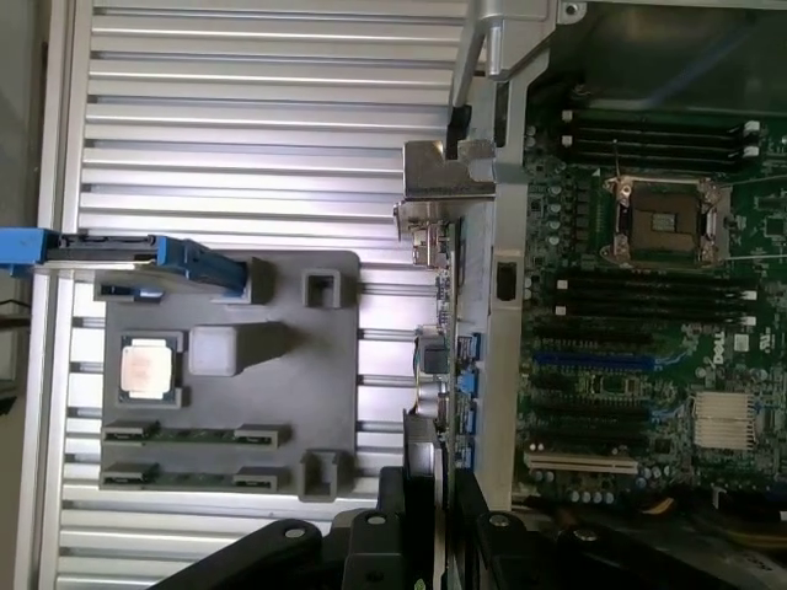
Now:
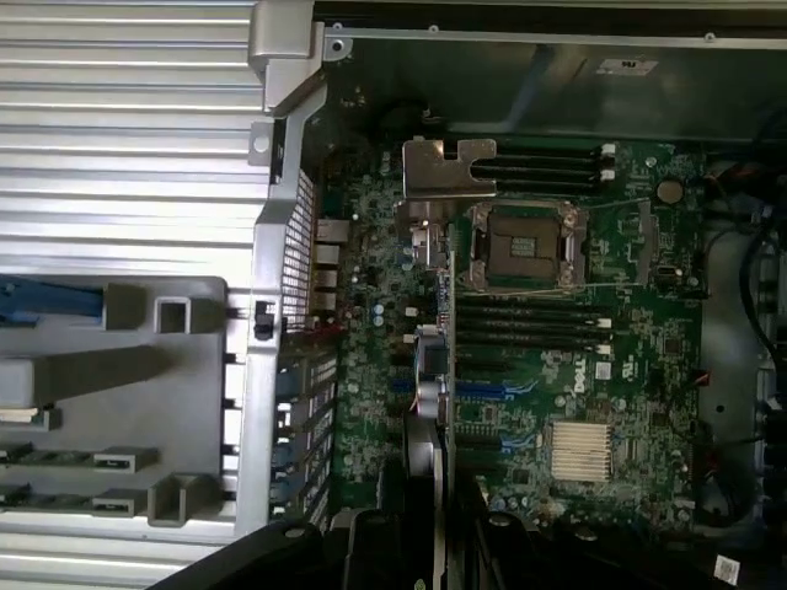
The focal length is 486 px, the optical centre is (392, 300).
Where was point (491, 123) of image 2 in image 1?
[633, 100]
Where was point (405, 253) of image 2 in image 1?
[551, 227]
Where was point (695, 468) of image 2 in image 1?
out of view
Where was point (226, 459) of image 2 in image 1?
[360, 435]
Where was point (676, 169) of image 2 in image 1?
out of view
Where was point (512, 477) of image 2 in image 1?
[654, 447]
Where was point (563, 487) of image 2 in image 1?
[704, 456]
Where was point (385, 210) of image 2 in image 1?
[528, 185]
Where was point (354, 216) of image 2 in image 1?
hidden
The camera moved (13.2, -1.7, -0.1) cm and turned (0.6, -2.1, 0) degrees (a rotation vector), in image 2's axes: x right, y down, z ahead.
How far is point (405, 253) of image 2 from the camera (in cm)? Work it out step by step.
Match in image 1: (551, 227)
Lens distortion: small
Corrected for the turn = (551, 227) rotated by (-0.6, 2.1, 0) degrees = (571, 231)
Disparity in x = 571 - 405 = 166 px
Pixels from centre = 571 - 392 = 179 px
Depth = (focal length * move right - pixels from centre * move ahead) / disparity = (486 * 13.2 - 179 * (-0.1)) / 166 = (6415.2 - (-17.9)) / 166 = 6433.1 / 166 = 38.8 cm
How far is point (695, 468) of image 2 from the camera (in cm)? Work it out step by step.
Match in image 1: out of view, so can't triangulate
Depth ~ 37.3 cm
